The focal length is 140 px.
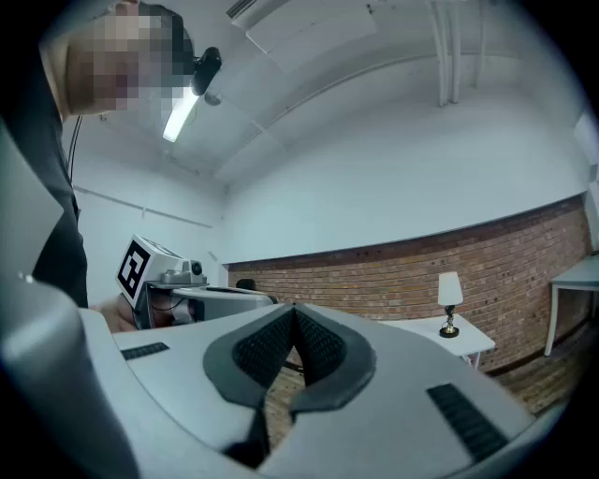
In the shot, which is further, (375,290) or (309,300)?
(309,300)

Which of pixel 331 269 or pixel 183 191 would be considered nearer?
pixel 331 269

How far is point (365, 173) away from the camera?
122.9 centimetres

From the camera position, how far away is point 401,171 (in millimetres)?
1038

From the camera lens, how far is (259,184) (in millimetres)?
2163

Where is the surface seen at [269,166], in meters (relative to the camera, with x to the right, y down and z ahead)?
(-0.485, -1.145, 2.121)

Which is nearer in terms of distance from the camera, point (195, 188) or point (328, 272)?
point (328, 272)

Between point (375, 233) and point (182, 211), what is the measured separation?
2921 mm

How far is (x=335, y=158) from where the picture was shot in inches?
57.04

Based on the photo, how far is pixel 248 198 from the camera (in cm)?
226.5

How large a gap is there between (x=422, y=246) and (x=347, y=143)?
1315 millimetres

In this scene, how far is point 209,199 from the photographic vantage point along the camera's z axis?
8.185 feet

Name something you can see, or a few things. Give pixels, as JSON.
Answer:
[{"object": "lamp", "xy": [451, 301]}]

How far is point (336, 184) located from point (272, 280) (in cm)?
141.7

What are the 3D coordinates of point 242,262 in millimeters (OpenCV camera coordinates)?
(-872, 399, 2088)

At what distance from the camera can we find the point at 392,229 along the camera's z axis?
3.359 feet

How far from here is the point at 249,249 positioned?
6.572 ft

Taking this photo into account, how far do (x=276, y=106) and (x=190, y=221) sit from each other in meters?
2.31
